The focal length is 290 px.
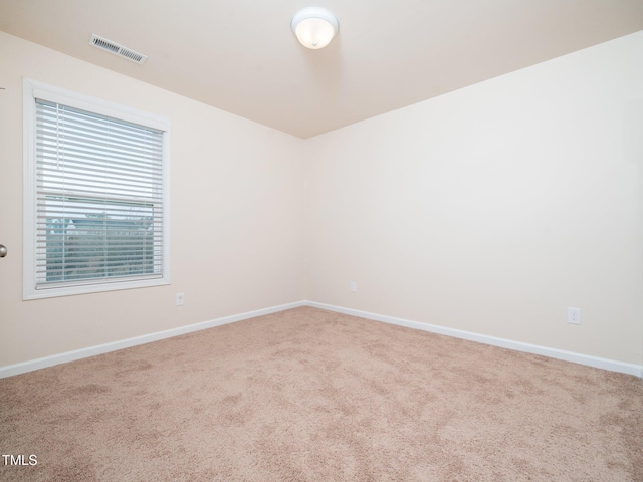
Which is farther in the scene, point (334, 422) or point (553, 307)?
point (553, 307)

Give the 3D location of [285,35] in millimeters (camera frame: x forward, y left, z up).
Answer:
(2141, 259, 1492)

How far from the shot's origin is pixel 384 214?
139 inches

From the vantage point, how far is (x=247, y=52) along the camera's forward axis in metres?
2.34

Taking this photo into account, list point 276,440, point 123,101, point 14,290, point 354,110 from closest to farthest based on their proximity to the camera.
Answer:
point 276,440 → point 14,290 → point 123,101 → point 354,110

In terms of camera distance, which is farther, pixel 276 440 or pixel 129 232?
pixel 129 232

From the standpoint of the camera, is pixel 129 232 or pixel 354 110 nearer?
pixel 129 232

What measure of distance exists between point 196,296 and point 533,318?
3.24m

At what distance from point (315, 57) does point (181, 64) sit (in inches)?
45.0

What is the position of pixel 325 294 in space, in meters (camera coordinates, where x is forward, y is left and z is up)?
(4.16, -0.05, -0.76)

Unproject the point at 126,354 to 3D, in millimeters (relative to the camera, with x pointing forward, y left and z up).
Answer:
(2504, 1660, -969)

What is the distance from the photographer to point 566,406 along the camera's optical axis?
1.73 m

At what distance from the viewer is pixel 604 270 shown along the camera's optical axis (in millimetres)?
2250

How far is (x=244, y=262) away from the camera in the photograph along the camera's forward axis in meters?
3.64

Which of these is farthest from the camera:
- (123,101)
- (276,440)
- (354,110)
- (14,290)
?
(354,110)

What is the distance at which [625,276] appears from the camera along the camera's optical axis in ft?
7.13

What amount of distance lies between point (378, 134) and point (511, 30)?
5.36 feet

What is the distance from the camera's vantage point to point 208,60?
245cm

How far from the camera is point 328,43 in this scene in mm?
2174

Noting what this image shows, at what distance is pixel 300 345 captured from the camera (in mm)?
2738

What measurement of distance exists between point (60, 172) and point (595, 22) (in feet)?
13.5

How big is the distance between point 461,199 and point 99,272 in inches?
136

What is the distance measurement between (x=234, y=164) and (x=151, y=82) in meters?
1.10
